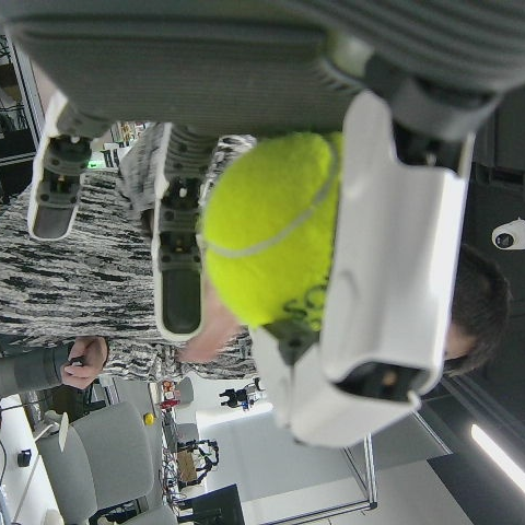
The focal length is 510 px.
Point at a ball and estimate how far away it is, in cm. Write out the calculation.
Pixel: (276, 230)
Opposite edges: (264, 323), (275, 138)
Span in pixels = sqrt((275 - 264)^2 + (323 - 138)^2) = 185 px
Actual span ≈ 4.2 cm
Distance = focal length * actual span / span in pixels = 510 * 4.2 / 185 = 11.6 cm
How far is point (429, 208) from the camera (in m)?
0.07
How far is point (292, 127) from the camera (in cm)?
10.7
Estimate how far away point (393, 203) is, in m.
0.07
